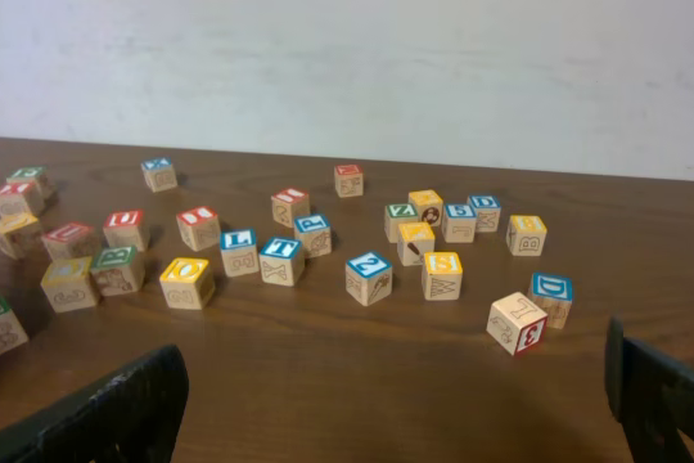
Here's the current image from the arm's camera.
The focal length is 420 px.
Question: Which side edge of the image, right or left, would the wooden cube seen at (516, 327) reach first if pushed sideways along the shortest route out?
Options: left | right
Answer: right

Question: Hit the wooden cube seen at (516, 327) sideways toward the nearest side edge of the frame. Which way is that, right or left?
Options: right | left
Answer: right

